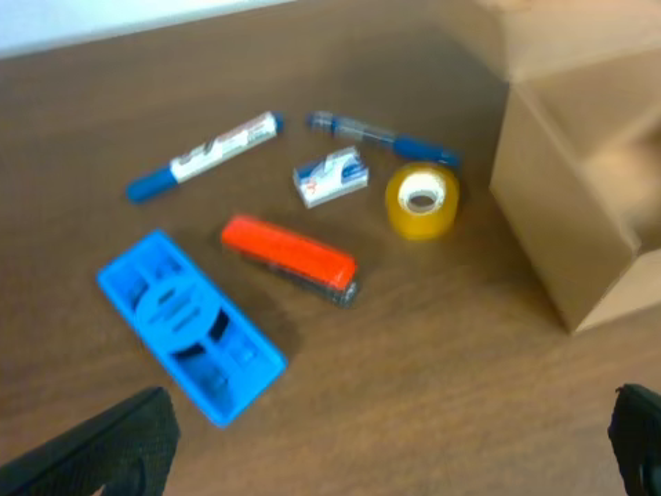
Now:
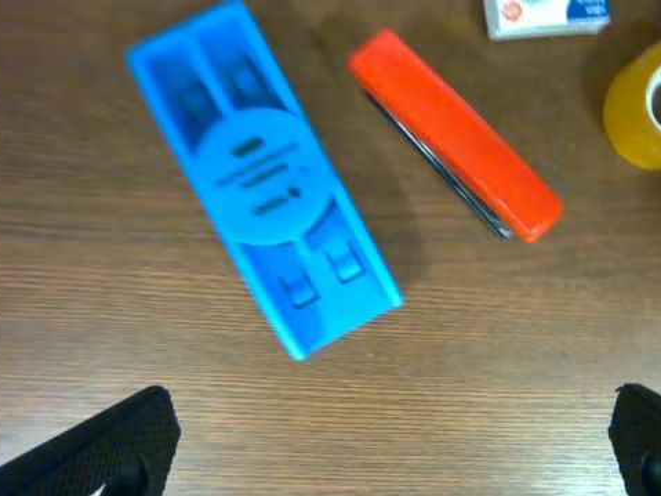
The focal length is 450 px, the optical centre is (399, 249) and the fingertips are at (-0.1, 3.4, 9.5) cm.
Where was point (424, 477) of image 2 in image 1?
out of view
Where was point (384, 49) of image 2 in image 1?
[237, 223]
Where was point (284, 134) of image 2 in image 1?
[187, 282]
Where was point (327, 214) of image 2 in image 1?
[225, 324]
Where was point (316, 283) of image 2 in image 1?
[223, 370]
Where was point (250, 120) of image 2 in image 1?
[167, 282]
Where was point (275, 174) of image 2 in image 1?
[183, 305]
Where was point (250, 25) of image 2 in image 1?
[166, 239]
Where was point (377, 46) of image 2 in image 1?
[232, 223]
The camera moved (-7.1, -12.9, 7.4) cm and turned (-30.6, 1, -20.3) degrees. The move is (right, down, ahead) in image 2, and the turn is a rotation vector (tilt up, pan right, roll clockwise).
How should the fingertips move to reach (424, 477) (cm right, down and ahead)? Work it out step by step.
Match in image 1: out of view, so can't triangulate
Depth by eye ≈ 20.5 cm
Right of the camera = (x − centre x) × depth / focal length = (424 − 399) × 20.5 / 450 = 1.1 cm
Down from the camera = (y − centre y) × depth / focal length = (477 − 249) × 20.5 / 450 = 10.4 cm
From the fingertips = (right, down, depth) − fingertips = (1.1, 10.4, 20.5) − (-0.1, 3.4, 9.5) = (1.2, 7.0, 11.0) cm
Would the fingertips close on that exact spot? no
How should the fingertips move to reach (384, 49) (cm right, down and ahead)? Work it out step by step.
Match in image 1: (237, 223)
Lens distortion: small
Without the rotation = (237, 223) rotated by (30.6, -1, 20.3) degrees = (261, -128)
Disparity in y = -128 − 49 = -177 px
Pixels from centre = -128 − 249 = -377 px
Depth = (focal length × move down − pixels from centre × move ahead) / disparity = (450 × (-12.9) − (-377) × 7.4) / (-177) = (-5805 − (-2789.8)) / (-177) = -3015.2 / (-177) = 17.0 cm
Right of the camera = (x − centre x) × depth / focal length = (384 − 399) × 17.0 / 450 = -0.6 cm
Down from the camera = (y − centre y) × depth / focal length = (49 − 249) × 17.0 / 450 = -7.6 cm
From the fingertips = (right, down, depth) − fingertips = (-0.6, -7.6, 17.0) − (-0.1, 3.4, 9.5) = (-0.5, -11.0, 7.5) cm
Would the fingertips close on that exact spot? no
